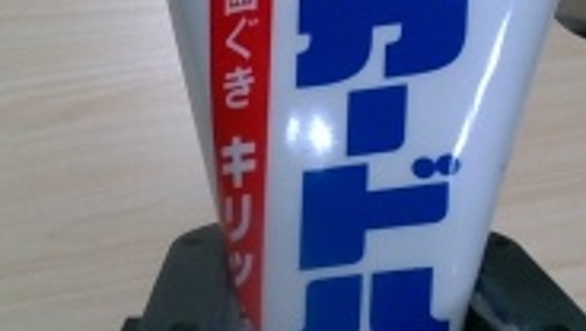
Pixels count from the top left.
Question: For this photo, is the spot at (125, 275) or the spot at (230, 109) closer to the camera?
Answer: The spot at (230, 109).

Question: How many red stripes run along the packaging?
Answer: There is one red stripe.

Question: Estimate the distance between the camera and the spot at (511, 326). I need it in cm. Roughly is fine.
Answer: Roughly 8 cm.

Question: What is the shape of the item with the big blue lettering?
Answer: It is a tube that gets narrower toward the bottom of the photo.

Question: Estimate how far from the lens the tube at (374, 249) is. I need it in cm. Roughly is fine.
Answer: Roughly 8 cm.

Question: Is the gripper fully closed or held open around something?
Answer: Open around an object

